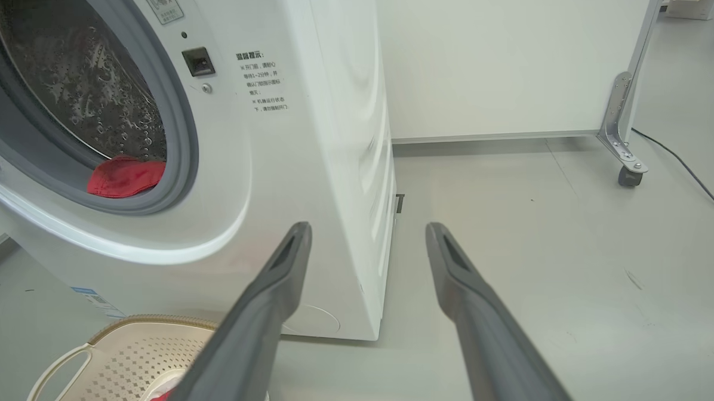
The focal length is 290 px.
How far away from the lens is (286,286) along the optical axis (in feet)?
0.250

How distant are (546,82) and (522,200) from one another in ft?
0.989

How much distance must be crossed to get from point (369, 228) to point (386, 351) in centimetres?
21.4

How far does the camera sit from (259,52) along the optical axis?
0.201m

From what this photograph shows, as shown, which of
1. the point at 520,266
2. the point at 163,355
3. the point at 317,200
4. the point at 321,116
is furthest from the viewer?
the point at 520,266

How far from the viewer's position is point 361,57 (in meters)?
0.381

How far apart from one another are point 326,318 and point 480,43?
0.687 m

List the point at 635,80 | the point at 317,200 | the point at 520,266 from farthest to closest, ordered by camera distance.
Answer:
1. the point at 635,80
2. the point at 520,266
3. the point at 317,200

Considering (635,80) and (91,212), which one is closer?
(91,212)

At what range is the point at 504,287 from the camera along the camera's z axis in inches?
20.79

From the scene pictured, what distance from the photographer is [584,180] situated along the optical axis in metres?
0.721

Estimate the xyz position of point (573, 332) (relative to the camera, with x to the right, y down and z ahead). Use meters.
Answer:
(0.337, 0.205, 0.447)

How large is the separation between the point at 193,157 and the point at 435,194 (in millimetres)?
600

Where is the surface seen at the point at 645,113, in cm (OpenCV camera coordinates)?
(91.8, -28.0, 90.7)

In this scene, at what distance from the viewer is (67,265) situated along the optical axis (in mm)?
450

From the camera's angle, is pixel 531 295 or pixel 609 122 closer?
pixel 531 295

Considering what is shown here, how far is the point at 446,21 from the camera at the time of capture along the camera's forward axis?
672 mm

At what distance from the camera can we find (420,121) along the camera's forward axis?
0.840m

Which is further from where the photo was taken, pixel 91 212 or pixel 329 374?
pixel 329 374

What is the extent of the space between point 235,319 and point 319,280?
0.311 metres

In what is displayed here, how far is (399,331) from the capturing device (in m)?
0.492

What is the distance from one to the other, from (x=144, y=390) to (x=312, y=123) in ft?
1.774

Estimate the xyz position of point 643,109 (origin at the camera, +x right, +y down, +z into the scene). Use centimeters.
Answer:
(93.0, -29.7, 92.5)
